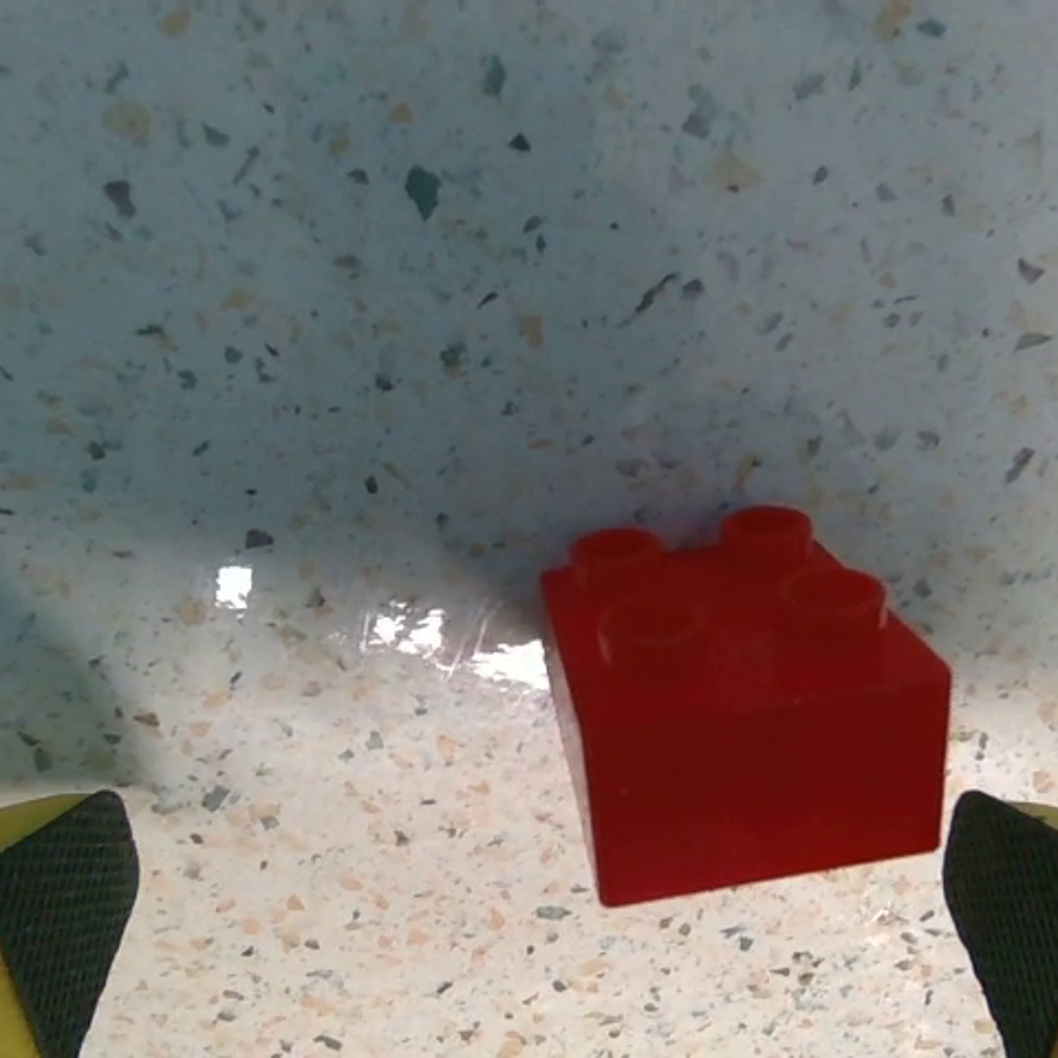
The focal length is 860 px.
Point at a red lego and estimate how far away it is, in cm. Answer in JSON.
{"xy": [757, 717], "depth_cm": 7.0}
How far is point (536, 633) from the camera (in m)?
0.100
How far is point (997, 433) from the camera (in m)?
0.096
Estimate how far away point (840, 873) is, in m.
0.119
